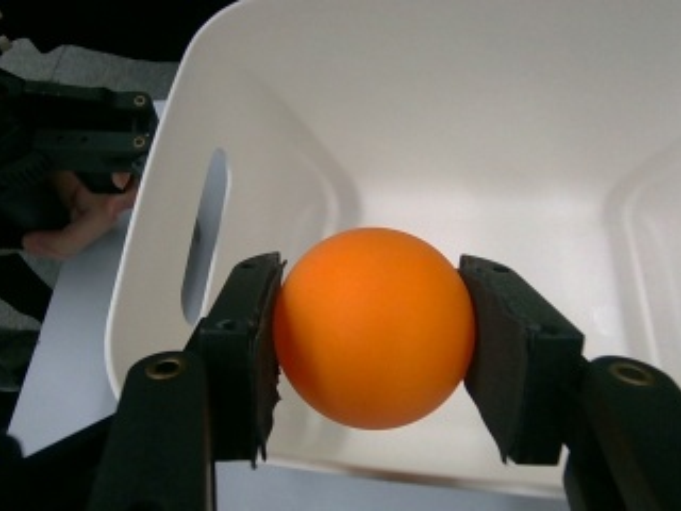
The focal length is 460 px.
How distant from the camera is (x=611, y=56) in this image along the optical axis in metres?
0.216

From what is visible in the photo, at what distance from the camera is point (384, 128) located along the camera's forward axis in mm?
265

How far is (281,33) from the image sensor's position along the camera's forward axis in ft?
0.674

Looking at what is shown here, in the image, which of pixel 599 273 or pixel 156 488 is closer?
pixel 156 488

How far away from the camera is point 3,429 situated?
16.41 inches

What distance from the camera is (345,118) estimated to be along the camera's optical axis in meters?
0.258

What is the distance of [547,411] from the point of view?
73mm

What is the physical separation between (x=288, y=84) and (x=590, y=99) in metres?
0.153

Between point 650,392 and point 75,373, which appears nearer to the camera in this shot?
point 650,392

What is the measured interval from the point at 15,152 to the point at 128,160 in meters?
0.046

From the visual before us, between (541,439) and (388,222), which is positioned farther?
(388,222)

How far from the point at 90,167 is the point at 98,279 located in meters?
0.126

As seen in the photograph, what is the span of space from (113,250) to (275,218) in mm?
133

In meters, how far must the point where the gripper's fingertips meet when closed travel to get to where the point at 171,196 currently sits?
0.093

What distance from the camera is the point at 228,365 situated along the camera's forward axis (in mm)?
70

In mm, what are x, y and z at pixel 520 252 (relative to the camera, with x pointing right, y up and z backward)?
(111, 2, -291)

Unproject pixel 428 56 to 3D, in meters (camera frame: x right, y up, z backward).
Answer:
(0.042, 0.095, -0.221)

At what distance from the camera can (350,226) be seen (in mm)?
310

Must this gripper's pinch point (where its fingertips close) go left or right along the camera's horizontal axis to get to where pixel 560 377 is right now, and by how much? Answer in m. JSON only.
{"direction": "right", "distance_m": 0.029}

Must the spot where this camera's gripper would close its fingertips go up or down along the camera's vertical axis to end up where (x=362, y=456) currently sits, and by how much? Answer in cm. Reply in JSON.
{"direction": "down", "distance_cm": 9.9}

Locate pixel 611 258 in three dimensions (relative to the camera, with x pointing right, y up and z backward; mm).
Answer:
(163, -2, -283)

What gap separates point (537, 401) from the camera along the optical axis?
0.072 meters

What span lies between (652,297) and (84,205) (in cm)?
33.0

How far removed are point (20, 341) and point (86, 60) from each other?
4.028ft

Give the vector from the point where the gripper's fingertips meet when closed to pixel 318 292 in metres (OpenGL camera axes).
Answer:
(-0.009, 0.000, 0.029)

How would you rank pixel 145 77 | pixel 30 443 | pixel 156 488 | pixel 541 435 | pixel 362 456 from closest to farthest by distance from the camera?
pixel 156 488 → pixel 541 435 → pixel 362 456 → pixel 30 443 → pixel 145 77

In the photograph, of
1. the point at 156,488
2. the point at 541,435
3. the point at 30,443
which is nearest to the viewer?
the point at 156,488
